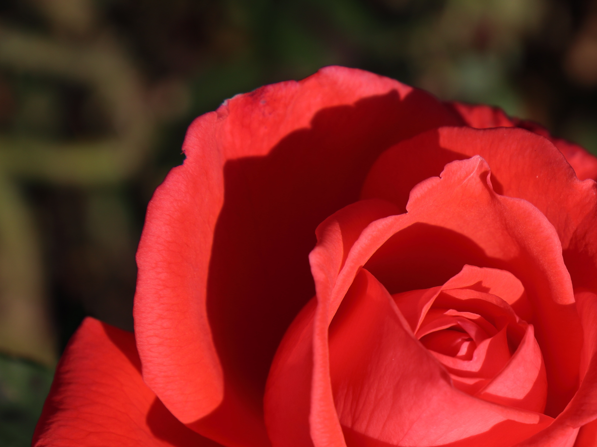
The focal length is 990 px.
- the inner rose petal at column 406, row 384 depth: 123 mm.
